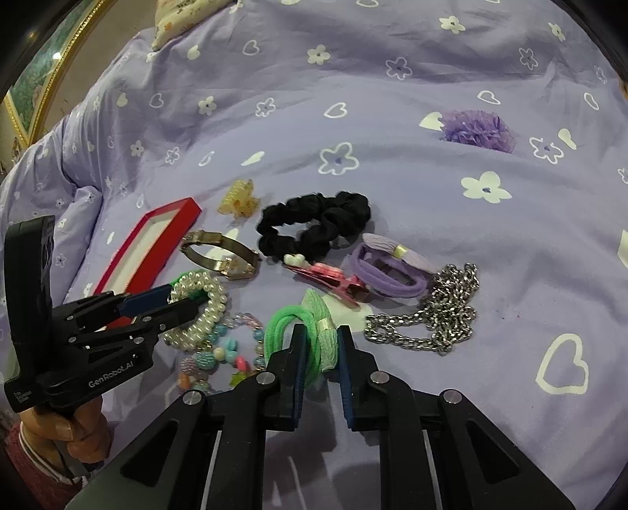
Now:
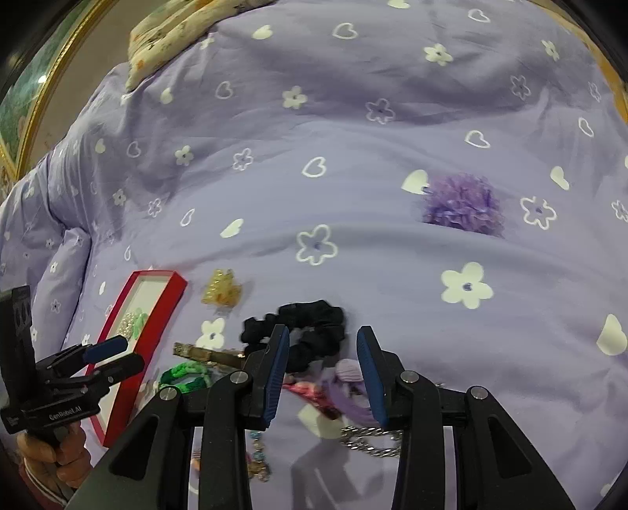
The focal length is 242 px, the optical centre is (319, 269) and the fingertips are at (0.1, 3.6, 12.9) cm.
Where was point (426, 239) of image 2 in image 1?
[444, 151]
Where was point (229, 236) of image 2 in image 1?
[250, 163]
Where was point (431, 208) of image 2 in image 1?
[448, 132]
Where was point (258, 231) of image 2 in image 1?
[279, 155]
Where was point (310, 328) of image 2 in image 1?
[333, 208]
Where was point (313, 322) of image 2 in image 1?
[336, 205]
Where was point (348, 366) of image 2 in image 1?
[374, 240]
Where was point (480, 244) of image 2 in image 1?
[495, 156]
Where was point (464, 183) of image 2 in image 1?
[477, 116]
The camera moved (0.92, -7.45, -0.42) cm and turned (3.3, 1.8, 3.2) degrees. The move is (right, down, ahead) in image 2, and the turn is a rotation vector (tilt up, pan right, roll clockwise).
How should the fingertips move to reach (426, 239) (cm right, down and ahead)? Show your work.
Match in image 1: (444, 151)
Lens distortion: too large to triangulate
Depth ≈ 18.9 cm
Right of the camera ≈ 9.0 cm
Down from the camera ≈ -2.5 cm
From the fingertips = (right, down, depth) - fingertips = (9.0, -2.5, 18.9) - (0.1, 3.6, 12.9) = (8.9, -6.1, 6.0) cm
Between the fingers? no
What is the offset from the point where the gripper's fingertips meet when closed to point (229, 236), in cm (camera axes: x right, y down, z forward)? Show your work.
Match in image 1: (250, 163)
Lens distortion: too large to triangulate
Depth ≈ 30.5 cm
Right of the camera ≈ -11.9 cm
Down from the camera ≈ -4.4 cm
From the fingertips = (right, down, depth) - fingertips = (-11.9, -4.4, 30.5) - (0.1, 3.6, 12.9) = (-12.0, -8.0, 17.6) cm
Between the fingers? no
